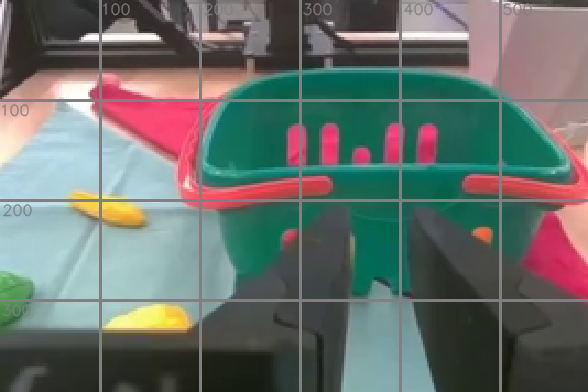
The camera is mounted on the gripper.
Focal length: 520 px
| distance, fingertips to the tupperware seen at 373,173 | 15 cm |
